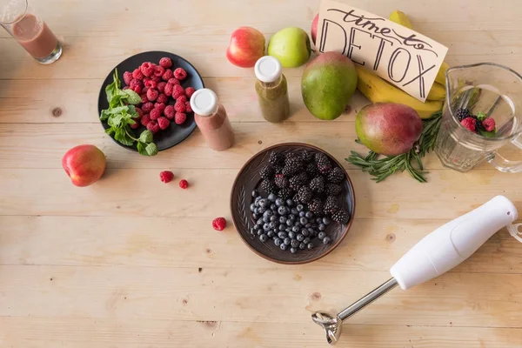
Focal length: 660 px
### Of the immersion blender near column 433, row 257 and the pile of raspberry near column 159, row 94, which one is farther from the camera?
the pile of raspberry

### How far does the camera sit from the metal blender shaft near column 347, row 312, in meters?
approx. 0.987 meters

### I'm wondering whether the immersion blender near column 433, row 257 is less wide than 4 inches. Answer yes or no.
yes

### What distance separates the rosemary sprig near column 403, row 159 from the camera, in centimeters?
approx. 108.1 centimeters

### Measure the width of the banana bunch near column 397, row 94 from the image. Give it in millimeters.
approx. 128 millimeters

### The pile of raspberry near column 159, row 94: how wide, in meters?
approx. 0.117 meters

